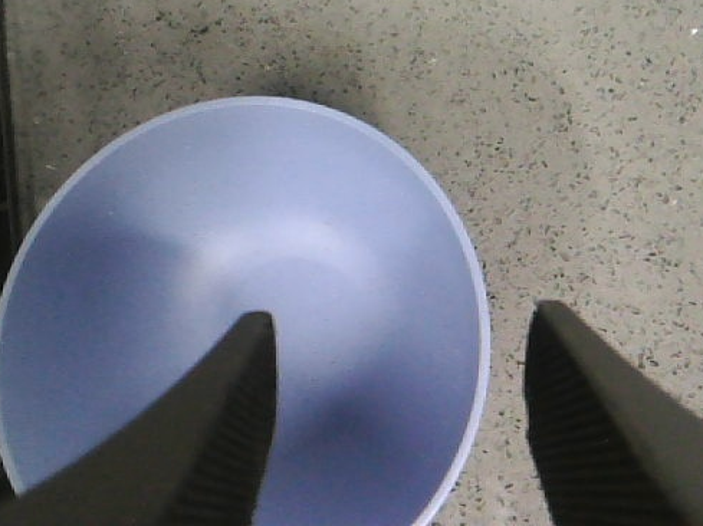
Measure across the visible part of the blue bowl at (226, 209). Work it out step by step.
True size ≈ 14.9 cm
Edge pixels: (8, 276), (488, 341)
Size in the image = sqrt((488 - 8)^2 + (341 - 276)^2) = 484 px
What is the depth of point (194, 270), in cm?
28.0
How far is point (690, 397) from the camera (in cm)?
26.3
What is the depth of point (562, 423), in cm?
9.8
